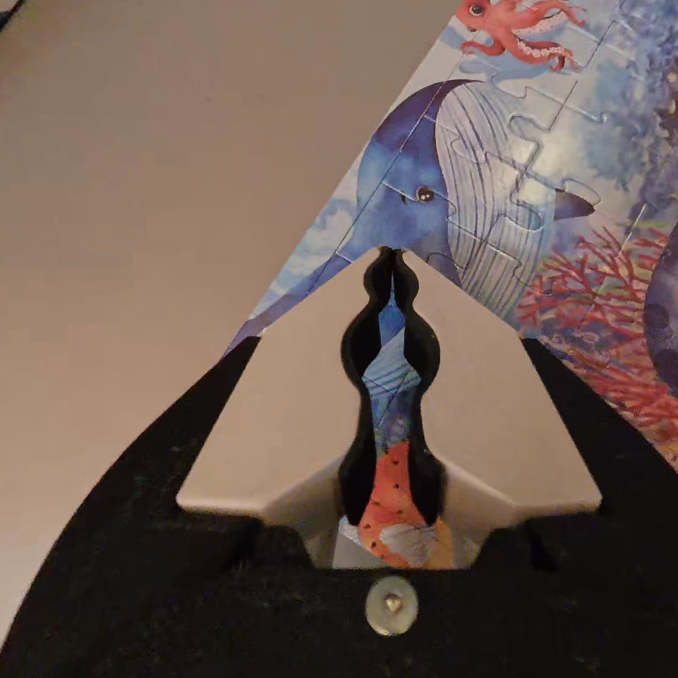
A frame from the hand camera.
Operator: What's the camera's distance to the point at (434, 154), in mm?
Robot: 169 mm
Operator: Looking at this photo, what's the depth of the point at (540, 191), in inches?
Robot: 6.4 in
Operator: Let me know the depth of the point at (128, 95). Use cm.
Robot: 18.6 cm
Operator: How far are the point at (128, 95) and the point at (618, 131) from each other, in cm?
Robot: 20.2 cm
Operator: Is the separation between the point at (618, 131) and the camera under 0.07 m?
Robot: no
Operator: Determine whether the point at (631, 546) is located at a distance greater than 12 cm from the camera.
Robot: no
